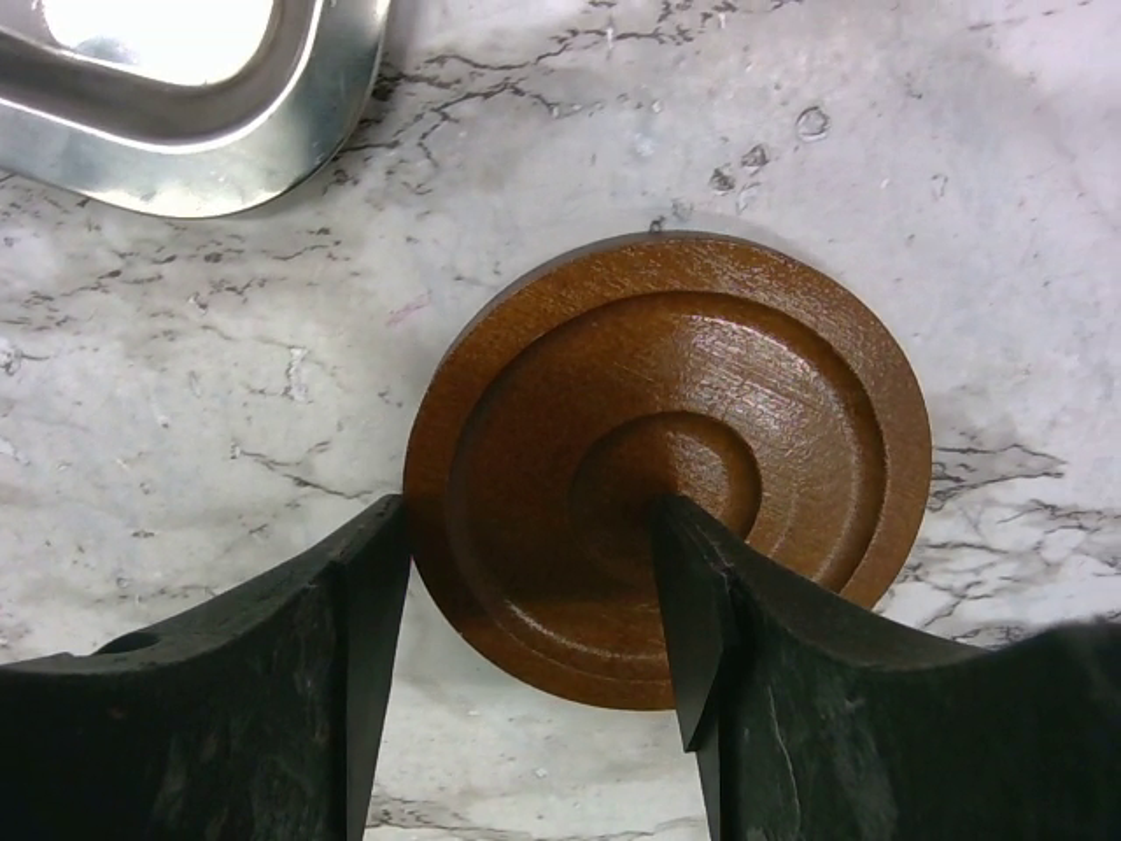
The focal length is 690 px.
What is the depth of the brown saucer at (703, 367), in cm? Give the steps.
Actual size ~ 10.8 cm
Edge pixels: (424, 579), (892, 341)
Size in pixels = sqrt((892 - 424)**2 + (579 - 341)**2) = 525 px
Depth = focal length * actual size / size in pixels = 690 * 10.8 / 525 = 14.2 cm
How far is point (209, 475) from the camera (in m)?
0.148
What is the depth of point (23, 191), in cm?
12.4
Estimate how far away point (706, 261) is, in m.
0.127
